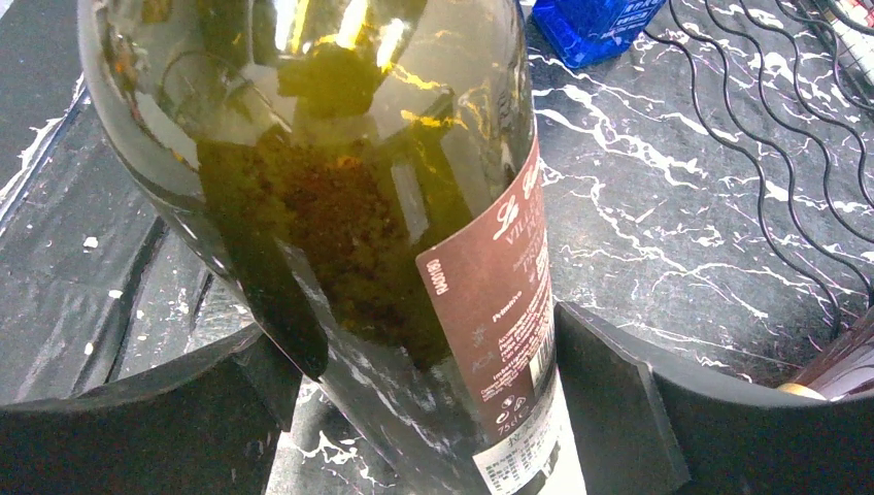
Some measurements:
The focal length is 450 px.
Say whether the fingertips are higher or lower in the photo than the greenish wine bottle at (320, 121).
Lower.

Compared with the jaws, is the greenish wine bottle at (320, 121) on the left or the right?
Left.

